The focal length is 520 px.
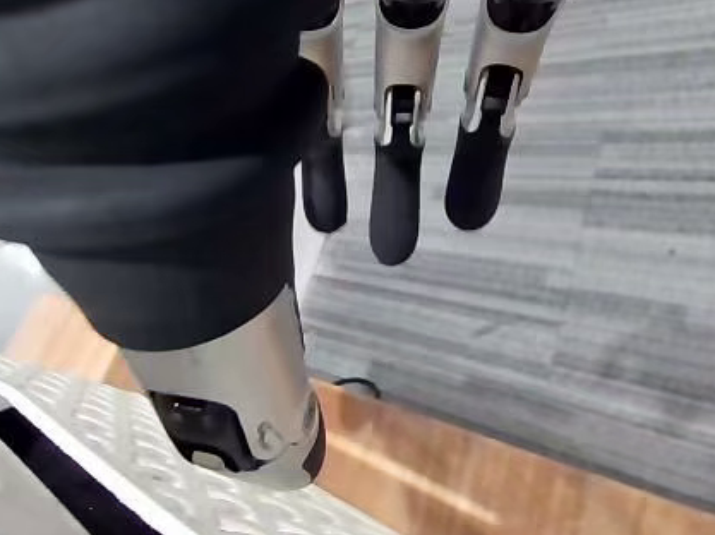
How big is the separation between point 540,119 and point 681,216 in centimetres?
25.1

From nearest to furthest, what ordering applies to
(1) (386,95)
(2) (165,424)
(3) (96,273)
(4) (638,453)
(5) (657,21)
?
1. (3) (96,273)
2. (2) (165,424)
3. (1) (386,95)
4. (4) (638,453)
5. (5) (657,21)

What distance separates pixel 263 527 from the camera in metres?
0.134

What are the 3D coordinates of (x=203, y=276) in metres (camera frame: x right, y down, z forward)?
(-0.020, 0.001, 0.066)

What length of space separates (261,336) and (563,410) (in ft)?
2.021

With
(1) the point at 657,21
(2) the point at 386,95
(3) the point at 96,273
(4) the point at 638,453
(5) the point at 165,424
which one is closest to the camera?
(3) the point at 96,273

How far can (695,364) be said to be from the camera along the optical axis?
22.04 inches

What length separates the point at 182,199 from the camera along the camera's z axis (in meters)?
0.055

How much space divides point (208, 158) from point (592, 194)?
2.368ft

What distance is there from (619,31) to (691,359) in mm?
493

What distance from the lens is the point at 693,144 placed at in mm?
644

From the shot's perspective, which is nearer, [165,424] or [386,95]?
[165,424]

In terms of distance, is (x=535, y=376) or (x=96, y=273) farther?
(x=535, y=376)

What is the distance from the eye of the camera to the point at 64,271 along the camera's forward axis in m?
0.066

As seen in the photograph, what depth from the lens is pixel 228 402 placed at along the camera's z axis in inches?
3.19

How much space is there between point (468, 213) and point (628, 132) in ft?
2.150

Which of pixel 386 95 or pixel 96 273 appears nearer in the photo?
pixel 96 273

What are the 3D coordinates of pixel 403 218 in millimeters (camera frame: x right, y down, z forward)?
(14, -16, 163)

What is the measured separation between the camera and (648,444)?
557 mm

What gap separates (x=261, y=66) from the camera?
0.050 metres

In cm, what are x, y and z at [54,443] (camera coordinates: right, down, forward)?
(-8.6, 4.9, 14.9)

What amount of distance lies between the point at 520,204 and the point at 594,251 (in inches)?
4.95

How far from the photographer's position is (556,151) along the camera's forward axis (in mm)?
742
